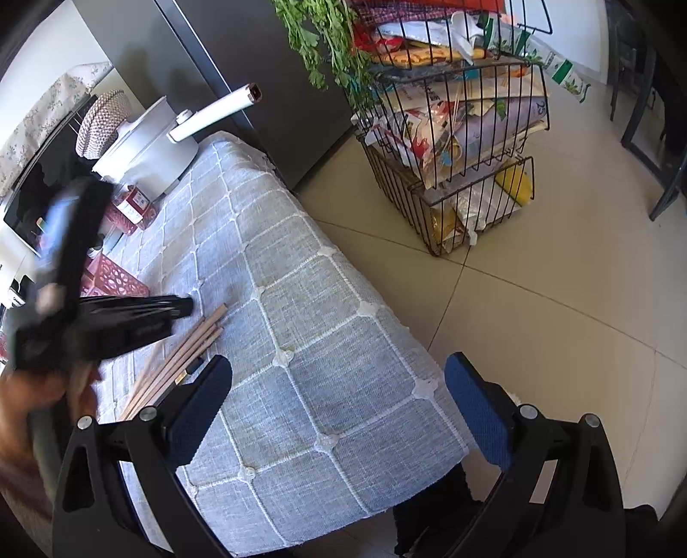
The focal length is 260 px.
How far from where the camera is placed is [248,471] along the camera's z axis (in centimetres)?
15.5

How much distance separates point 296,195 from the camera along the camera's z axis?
0.81 metres

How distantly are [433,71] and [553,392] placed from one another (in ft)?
1.84

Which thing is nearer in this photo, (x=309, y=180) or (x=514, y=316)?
(x=514, y=316)

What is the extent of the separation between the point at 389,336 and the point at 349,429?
7.0 cm

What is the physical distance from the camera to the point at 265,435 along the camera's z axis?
168 mm

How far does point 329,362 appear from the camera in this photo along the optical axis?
0.599 feet

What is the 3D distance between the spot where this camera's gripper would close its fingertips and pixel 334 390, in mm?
56

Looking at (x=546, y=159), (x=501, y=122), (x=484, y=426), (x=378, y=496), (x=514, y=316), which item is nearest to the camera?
(x=484, y=426)

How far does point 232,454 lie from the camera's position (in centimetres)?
16.6

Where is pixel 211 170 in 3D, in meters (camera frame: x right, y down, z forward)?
(-0.242, -0.217, 0.430)

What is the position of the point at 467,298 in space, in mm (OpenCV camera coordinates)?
(265, 31, 498)

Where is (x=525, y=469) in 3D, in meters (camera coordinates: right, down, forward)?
(0.046, 0.046, 0.041)

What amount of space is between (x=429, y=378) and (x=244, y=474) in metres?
0.16

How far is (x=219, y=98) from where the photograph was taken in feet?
1.63

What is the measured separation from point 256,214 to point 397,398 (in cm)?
25.2

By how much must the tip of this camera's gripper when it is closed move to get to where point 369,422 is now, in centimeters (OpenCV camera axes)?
(1.8, 5.3, 2.4)

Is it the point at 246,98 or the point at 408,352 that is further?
the point at 246,98

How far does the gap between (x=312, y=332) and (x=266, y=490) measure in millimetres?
131

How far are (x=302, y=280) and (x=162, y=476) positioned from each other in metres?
0.19

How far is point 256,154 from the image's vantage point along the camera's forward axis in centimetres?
57.5

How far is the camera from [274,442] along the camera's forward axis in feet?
0.54

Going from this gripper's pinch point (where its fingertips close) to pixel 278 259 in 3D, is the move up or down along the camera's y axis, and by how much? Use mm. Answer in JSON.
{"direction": "up", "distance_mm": 60}

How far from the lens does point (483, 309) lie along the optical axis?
1.568ft

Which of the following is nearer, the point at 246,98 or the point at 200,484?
the point at 200,484

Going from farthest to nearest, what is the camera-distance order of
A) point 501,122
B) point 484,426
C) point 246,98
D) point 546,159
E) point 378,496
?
point 546,159 > point 246,98 > point 501,122 > point 378,496 > point 484,426

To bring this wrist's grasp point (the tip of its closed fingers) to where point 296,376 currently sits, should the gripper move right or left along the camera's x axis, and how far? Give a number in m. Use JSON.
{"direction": "left", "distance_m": 0.032}
